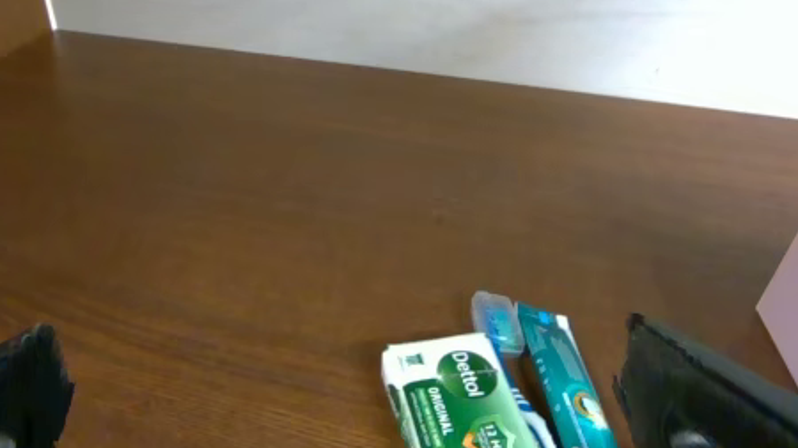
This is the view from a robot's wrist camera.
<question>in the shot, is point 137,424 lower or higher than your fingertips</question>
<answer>lower</answer>
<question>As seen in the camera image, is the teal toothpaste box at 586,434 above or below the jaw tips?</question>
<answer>below</answer>
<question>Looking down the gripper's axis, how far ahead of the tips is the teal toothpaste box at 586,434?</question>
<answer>about 9.8 centimetres</answer>
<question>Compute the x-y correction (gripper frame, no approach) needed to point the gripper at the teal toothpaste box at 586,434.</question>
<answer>10.3 centimetres to the right, 14.8 centimetres down</answer>
